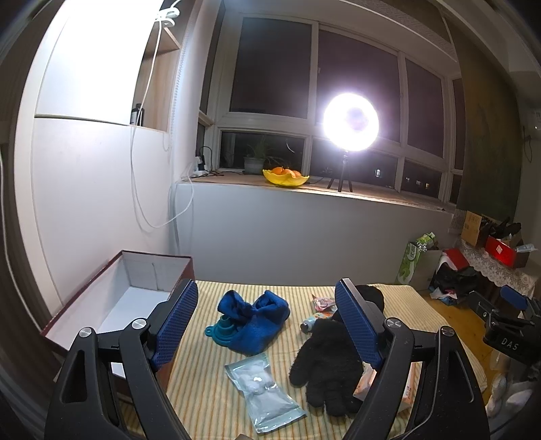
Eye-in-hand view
sensor-to-black glove seen at [326, 366] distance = 25.4 cm.
depth reading for the striped mattress seen at [210, 382] = 23.3 cm.
foreground pick, the open box seen at [135, 294] vs the blue cloth seen at [255, 320] = The blue cloth.
camera-to-point [304, 191] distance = 80.3 cm.
depth difference (point [434, 180] farther than point [414, 225]) = 75.9 cm.
deeper object, point [113, 273] vs point [240, 359] = Point [113, 273].
nearest pick (point [338, 375], point [203, 104]) = Point [338, 375].
the black glove seen at [326, 366] → the open box seen at [135, 294] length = 42.4 cm.
